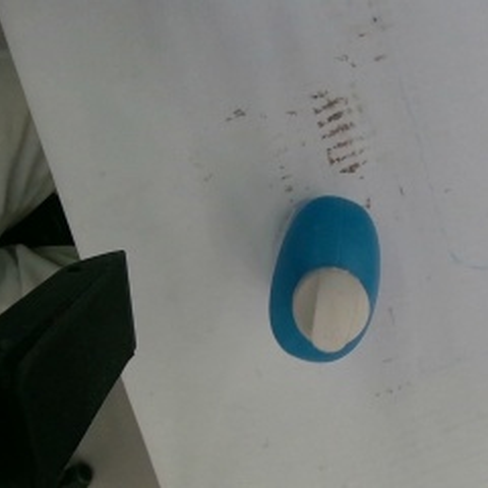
What depth does the camera see the white sheet at in mm?
366
From the blue bottle at (324, 267), how far is the white sheet at (198, 143) in mm?
218
will need to grip the white cap, how wide is it
In mm, please.
32
